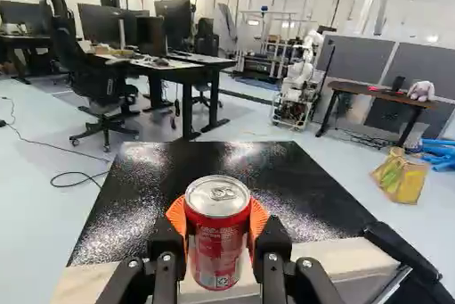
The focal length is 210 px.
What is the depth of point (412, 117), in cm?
235.9
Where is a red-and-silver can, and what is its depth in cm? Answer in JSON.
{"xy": [216, 199], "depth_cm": 16.9}
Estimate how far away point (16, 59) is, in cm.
386.1
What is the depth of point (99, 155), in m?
1.940
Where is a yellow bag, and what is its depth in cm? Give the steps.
Position in the image: (401, 176)
Edges: (388, 196), (411, 160)
Span in the image = √((411 - 388)² + (196 - 160)²) = 43 px
Actual span ≈ 33.3 cm
Depth = focal length · actual span / span in the image = 210 · 33.3 / 43 = 162.6 cm
